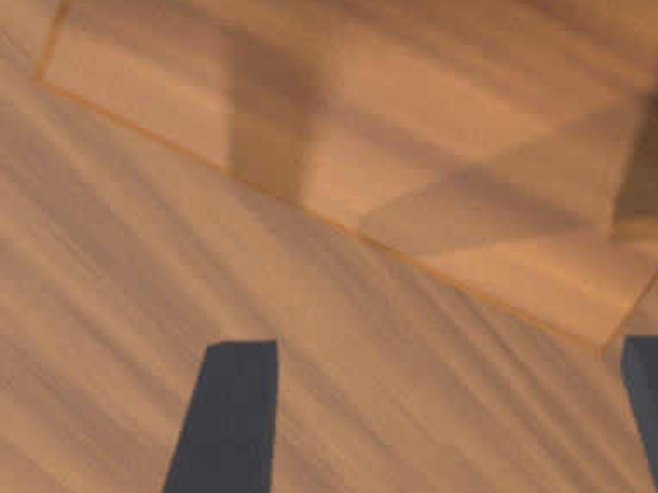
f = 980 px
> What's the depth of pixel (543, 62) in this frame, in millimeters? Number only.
106
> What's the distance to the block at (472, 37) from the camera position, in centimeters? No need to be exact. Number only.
11
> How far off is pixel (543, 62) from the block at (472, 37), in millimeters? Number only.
8
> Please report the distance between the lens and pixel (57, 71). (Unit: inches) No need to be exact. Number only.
4
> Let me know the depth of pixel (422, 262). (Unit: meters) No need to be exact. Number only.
0.12
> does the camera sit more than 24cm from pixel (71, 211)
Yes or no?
no
